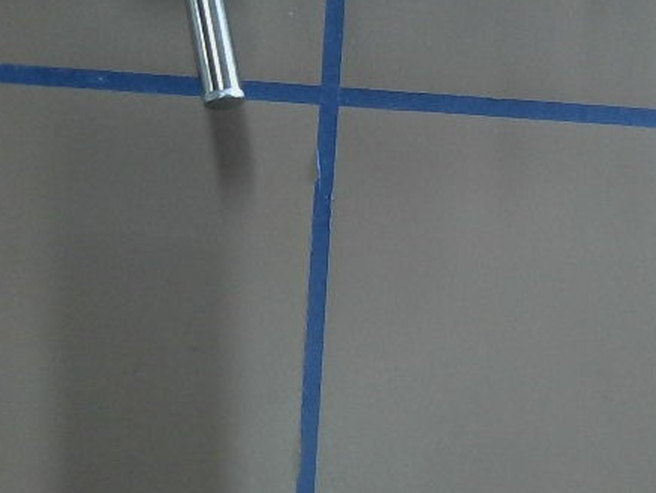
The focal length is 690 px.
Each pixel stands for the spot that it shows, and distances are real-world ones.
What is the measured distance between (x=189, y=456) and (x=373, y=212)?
161 mm

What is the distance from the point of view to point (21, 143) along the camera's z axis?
371mm

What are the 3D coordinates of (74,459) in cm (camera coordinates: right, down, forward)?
(-13.2, 11.1, 37.7)

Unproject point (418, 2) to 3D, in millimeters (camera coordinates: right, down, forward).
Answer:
(48, -130, 363)

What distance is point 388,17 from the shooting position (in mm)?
363

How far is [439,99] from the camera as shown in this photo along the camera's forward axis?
1.195ft

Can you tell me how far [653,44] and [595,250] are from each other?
11.7 centimetres

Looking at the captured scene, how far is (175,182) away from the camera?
370mm

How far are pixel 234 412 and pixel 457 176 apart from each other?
173mm

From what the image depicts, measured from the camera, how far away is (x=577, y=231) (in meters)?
0.366

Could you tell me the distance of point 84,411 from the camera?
0.376m

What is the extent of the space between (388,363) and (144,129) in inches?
7.00

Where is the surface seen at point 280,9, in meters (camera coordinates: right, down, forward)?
(-0.025, -0.124, 0.364)

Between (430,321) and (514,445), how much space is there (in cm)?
8.2

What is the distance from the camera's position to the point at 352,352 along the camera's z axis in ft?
1.217

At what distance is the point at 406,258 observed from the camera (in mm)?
368

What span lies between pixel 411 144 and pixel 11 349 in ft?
0.768

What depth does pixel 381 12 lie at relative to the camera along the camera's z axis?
1.191 ft
